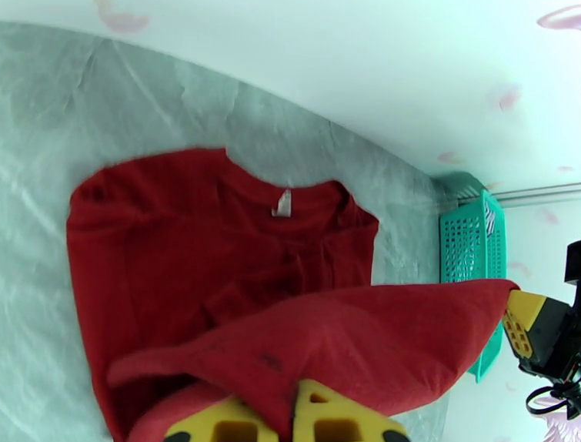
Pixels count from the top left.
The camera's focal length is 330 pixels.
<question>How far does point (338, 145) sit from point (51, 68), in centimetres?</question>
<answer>31.4</answer>
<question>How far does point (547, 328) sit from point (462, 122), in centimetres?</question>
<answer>26.5</answer>
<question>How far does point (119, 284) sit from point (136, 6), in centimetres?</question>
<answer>19.4</answer>
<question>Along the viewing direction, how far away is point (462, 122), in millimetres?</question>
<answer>349</answer>
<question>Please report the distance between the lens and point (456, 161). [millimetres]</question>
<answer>479</answer>
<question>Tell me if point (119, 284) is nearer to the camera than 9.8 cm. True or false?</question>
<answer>False</answer>
